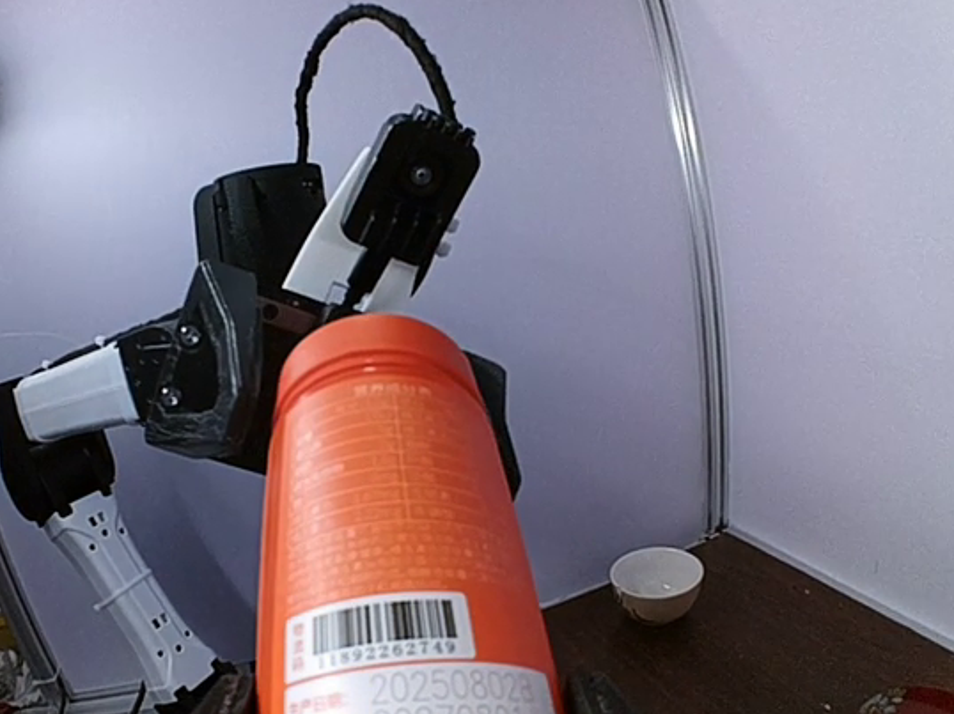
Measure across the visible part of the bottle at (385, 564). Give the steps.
Real span ≈ 4.6 cm
Edges: (263, 564), (527, 564)
Span in the image = 527 - 263 = 264 px
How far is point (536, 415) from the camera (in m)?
0.773
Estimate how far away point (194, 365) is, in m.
0.189
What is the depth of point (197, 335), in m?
0.186
